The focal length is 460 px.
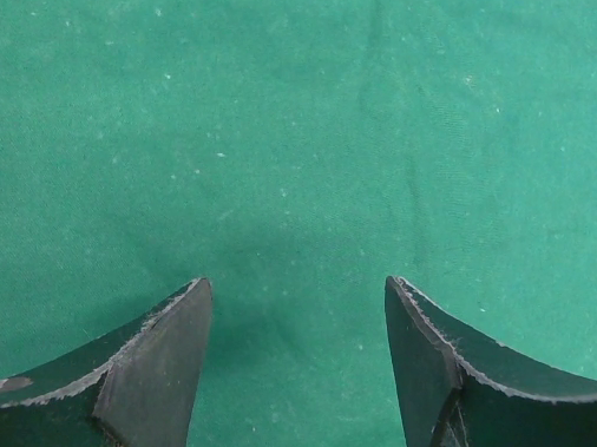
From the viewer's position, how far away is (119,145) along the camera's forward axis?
18.3cm

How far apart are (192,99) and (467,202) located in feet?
0.49

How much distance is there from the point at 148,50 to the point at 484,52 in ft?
0.60

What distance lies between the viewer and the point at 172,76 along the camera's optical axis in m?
0.19

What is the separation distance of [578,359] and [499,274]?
0.08 m

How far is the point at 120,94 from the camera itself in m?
0.18

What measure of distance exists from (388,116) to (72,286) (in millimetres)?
159

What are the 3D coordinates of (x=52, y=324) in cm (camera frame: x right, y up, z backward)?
(-8.9, -3.7, -17.2)

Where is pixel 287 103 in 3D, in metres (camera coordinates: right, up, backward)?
(-0.005, 0.055, -0.208)

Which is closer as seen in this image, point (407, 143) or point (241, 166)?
point (241, 166)

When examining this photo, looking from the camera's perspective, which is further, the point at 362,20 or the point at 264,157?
the point at 362,20

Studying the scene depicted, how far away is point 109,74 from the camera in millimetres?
182

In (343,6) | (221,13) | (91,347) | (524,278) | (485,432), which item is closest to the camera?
(485,432)

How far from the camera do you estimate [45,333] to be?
17.1 centimetres

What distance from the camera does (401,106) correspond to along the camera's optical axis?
231 millimetres

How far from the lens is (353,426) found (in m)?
0.21

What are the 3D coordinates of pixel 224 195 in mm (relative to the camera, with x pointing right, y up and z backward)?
(-31, 12, -197)

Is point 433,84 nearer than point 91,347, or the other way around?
point 91,347

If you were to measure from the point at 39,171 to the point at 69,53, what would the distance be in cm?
4.7

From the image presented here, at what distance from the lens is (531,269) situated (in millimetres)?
258

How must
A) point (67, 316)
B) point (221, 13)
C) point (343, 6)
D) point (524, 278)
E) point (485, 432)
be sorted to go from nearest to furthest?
1. point (485, 432)
2. point (67, 316)
3. point (221, 13)
4. point (343, 6)
5. point (524, 278)

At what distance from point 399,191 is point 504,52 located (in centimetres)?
11.4

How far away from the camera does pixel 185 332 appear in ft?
0.40
